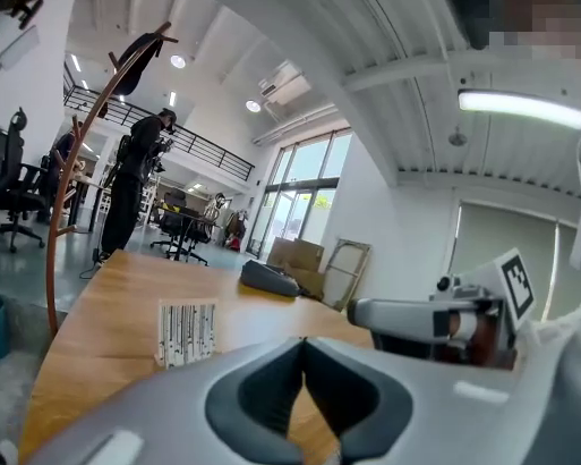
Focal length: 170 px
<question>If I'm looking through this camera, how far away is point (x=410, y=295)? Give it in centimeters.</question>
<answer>205.7 centimeters.</answer>
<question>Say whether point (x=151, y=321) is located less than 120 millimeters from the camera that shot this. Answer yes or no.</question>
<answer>No.</answer>
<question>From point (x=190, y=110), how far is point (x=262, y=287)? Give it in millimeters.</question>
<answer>6440 millimeters.</answer>
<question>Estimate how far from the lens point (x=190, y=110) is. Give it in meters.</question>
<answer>4.573 meters.</answer>
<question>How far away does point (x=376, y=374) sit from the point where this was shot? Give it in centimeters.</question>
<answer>5.3 centimeters.</answer>
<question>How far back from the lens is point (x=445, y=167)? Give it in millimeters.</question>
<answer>2006 millimeters.</answer>
